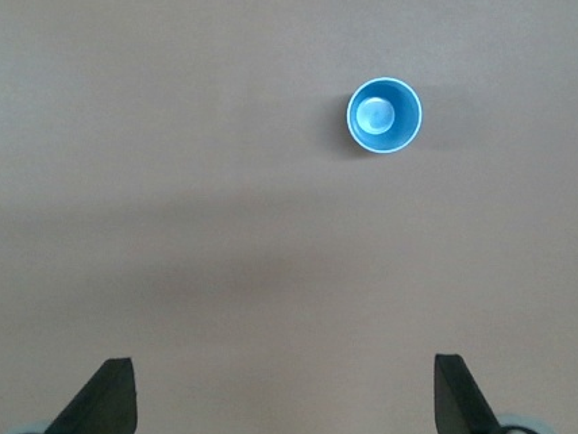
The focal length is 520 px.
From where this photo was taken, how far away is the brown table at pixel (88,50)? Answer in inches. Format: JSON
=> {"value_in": 25.6}
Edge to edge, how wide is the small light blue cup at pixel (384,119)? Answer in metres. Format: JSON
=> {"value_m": 0.088}
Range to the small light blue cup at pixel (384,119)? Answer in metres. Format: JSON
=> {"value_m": 0.635}
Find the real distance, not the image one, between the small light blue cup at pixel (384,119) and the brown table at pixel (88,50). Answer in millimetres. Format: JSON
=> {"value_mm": 378}
